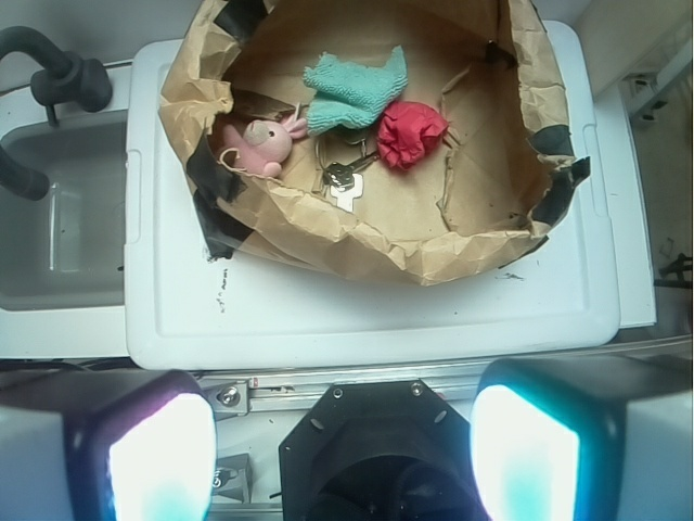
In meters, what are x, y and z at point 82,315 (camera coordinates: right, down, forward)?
(-0.220, 0.044, 0.307)

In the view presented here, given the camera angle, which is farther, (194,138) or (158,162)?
(158,162)

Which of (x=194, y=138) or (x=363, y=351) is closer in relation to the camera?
(x=194, y=138)

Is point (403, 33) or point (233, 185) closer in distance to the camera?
point (233, 185)

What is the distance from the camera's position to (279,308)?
0.289 meters

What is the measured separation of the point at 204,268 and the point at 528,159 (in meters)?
0.274

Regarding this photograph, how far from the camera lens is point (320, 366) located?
0.286m

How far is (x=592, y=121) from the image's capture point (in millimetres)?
293

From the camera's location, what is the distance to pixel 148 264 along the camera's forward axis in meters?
0.294

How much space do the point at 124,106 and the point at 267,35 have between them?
0.150 meters

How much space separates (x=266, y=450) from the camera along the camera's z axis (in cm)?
28.6

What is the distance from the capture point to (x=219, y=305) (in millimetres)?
290

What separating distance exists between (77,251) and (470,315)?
1.164 feet

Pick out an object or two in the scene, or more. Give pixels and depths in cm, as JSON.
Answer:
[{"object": "blue cloth", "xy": [356, 90], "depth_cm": 26.1}]

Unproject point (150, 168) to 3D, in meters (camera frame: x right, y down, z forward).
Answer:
(-0.154, -0.083, 0.302)

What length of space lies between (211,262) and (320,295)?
9.4cm

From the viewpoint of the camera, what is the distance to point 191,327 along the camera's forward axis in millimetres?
290

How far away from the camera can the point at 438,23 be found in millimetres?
280
